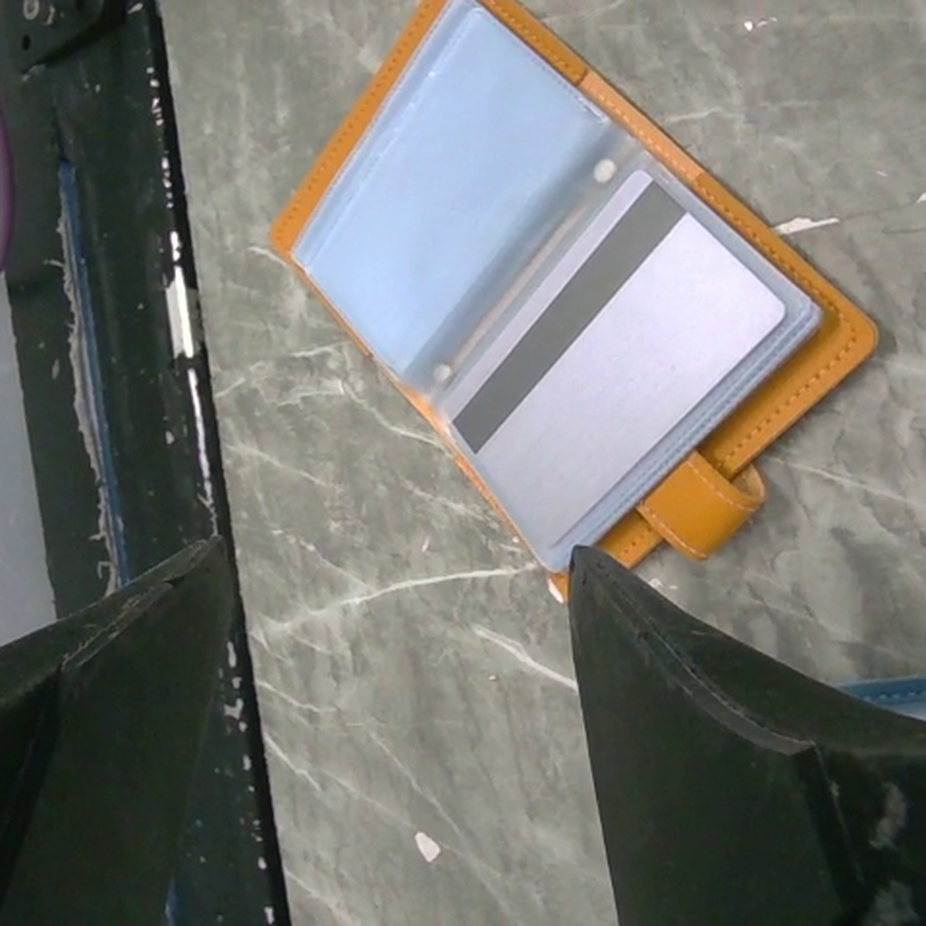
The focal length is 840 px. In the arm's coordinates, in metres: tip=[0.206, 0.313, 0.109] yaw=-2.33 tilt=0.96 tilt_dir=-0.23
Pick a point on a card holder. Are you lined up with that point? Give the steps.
Card holder: pixel (589, 317)
Where the gripper would land if lowered straight down: (591, 509)
Gap right in the picture ≈ -0.003 m
Gap up in the picture ≈ 0.050 m
Picture right, in the arm's axes = (cos(yaw), sin(yaw)) = (cos(-2.33), sin(-2.33)) = (-0.688, -0.725)
Picture up, in the arm's axes = (-sin(yaw), cos(yaw)) = (0.725, -0.688)
Move = gap right · picture right + gap up · picture up = -0.003 · (-0.688, -0.725) + 0.050 · (0.725, -0.688) = (0.038, -0.032) m
Target = tip + move = (0.206, 0.313) + (0.038, -0.032) = (0.244, 0.281) m
Length of the move = √(0.038² + (-0.032)²) = 0.050 m
Lined up (within 0.02 m)? 0.050 ≥ 0.02, so no
